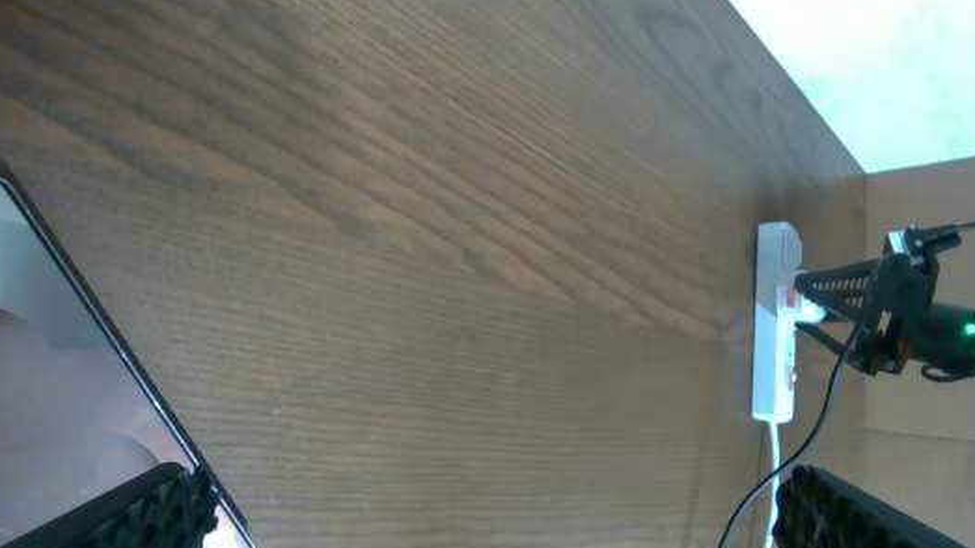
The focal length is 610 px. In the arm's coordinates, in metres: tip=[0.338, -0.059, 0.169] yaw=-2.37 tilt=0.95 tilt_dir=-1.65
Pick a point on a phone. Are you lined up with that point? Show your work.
Phone: pixel (36, 422)
Where the gripper would land, going straight down: (142, 414)
Gap right in the image ≈ -0.031 m
Gap up in the image ≈ 0.000 m
Image right, in the arm's axes = (cos(yaw), sin(yaw)) = (cos(-2.37), sin(-2.37)) = (-0.717, -0.697)
Image up, in the arm's axes = (-sin(yaw), cos(yaw)) = (0.697, -0.717)
Move = gap right · image right + gap up · image up = -0.031 · (-0.717, -0.697) + 0.000 · (0.697, -0.717) = (0.022, 0.022) m
New position = tip + move = (0.338, -0.059) + (0.022, 0.022) = (0.360, -0.037) m
Distance to move = √(0.022² + 0.022²) = 0.031 m
Lined up (within 0.02 m)? 0.031 ≥ 0.02, so no
